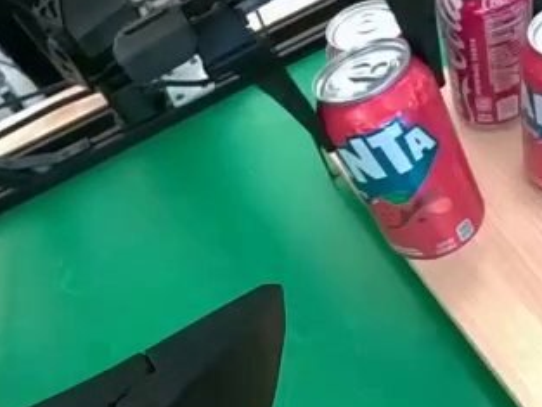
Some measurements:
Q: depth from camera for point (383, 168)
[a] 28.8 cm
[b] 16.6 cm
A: a
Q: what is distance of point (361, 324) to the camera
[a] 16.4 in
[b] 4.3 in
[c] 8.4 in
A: a
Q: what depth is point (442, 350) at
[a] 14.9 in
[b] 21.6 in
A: a
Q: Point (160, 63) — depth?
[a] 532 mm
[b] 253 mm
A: b
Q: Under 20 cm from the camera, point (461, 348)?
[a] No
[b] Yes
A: a
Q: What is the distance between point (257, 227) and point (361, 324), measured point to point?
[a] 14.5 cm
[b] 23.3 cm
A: a
